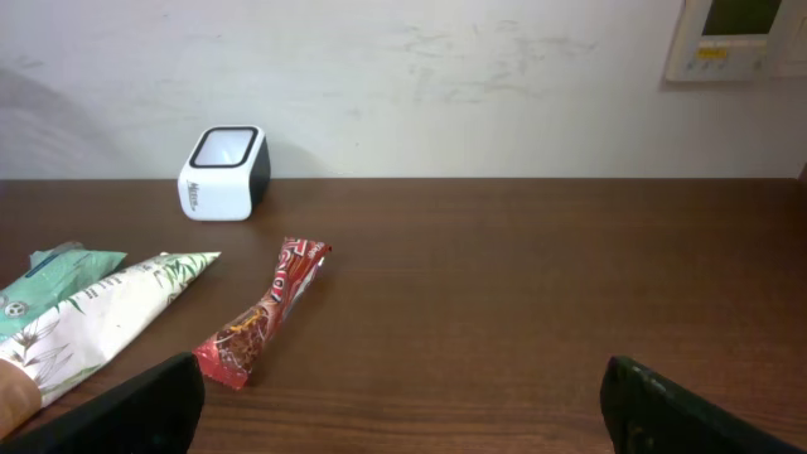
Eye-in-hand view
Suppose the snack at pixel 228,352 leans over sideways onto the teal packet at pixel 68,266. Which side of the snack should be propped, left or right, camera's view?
left
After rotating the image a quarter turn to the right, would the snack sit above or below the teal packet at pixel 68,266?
below
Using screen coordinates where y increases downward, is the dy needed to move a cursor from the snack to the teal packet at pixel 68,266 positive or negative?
negative
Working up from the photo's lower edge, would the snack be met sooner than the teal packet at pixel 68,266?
yes
